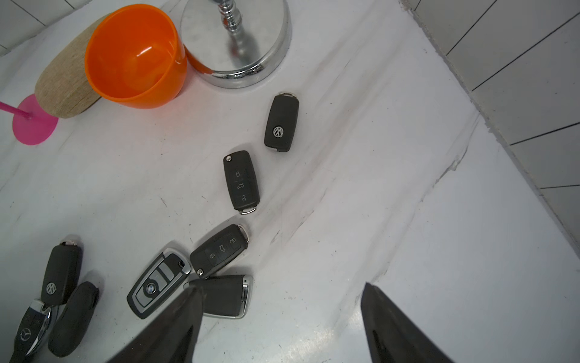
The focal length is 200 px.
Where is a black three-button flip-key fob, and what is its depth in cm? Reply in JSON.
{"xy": [281, 126], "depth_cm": 24.4}
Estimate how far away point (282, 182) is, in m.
0.247
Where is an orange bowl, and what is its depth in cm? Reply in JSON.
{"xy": [136, 63], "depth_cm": 26.4}
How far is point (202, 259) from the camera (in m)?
0.227
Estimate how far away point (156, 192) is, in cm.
26.2
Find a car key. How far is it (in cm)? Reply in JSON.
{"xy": [216, 252], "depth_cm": 22.6}
